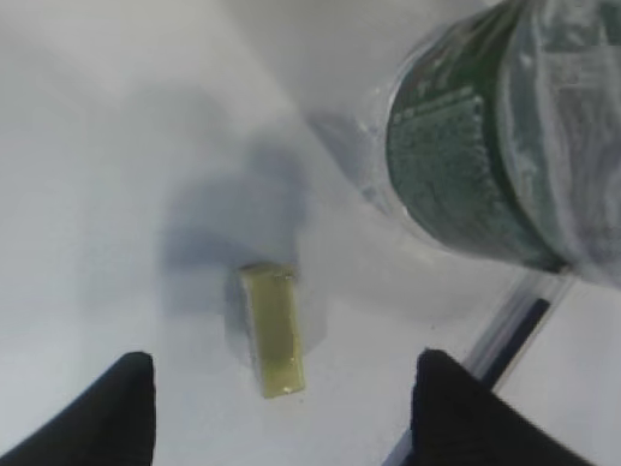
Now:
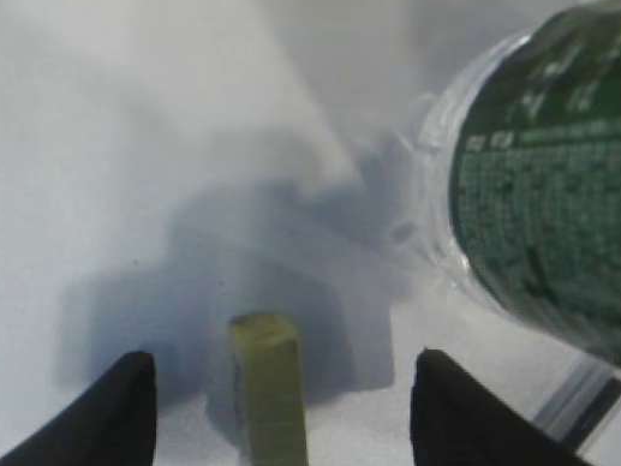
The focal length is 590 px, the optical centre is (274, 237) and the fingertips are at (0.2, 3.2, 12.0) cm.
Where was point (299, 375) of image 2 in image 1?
[291, 299]
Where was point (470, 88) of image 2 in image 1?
[397, 81]
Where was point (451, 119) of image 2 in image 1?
[385, 105]
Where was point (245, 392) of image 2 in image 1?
[252, 317]
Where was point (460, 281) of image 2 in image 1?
[409, 228]
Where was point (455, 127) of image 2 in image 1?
[388, 110]
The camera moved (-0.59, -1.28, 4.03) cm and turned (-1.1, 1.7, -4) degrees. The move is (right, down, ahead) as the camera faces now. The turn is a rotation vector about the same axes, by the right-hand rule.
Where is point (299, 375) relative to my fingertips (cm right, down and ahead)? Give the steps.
Same point in image 1: (291, 299)
Lens distortion: small
Corrected for the turn = (291, 299) rotated by (1.1, -1.7, 4) degrees = (270, 288)
Shift in y = 288 - 375 = -87 px
Pixels from centre = 288 - 237 = 51 px
Depth = (focal length * move down - pixels from centre * move ahead) / shift = (590 * (-1.28) - 51 * 4.03) / (-87) = (-755.2 - 205.53) / (-87) = -960.73 / (-87) = 11.0 cm
Right of the camera = (x - centre x) * depth / focal length = (299 - 274) * 11.0 / 590 = 0.5 cm
Down from the camera = (y - centre y) * depth / focal length = (375 - 237) * 11.0 / 590 = 2.6 cm
Offset = (right, down, depth) - fingertips = (0.5, 2.6, 11.0) - (0.2, 3.2, 12.0) = (0.3, -0.6, -1.0) cm
Would the fingertips close on that exact spot? yes
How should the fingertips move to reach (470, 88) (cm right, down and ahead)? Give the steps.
Same point in image 1: (397, 81)
Lens distortion: small
Corrected for the turn = (397, 81) rotated by (1.1, -1.7, 4) degrees = (390, 78)
Shift in x = 390 - 470 = -80 px
Pixels from centre = 390 - 274 = 116 px
Depth = (focal length * move right - pixels from centre * move ahead) / shift = (590 * (-0.59) - 116 * 4.03) / (-80) = (-348.1 - 467.48) / (-80) = -815.58 / (-80) = 10.2 cm
Right of the camera = (x - centre x) * depth / focal length = (470 - 274) * 10.2 / 590 = 3.4 cm
Down from the camera = (y - centre y) * depth / focal length = (88 - 237) * 10.2 / 590 = -2.6 cm
Offset = (right, down, depth) - fingertips = (3.4, -2.6, 10.2) - (0.2, 3.2, 12.0) = (3.2, -5.8, -1.8) cm
Would the fingertips close on that exact spot? no
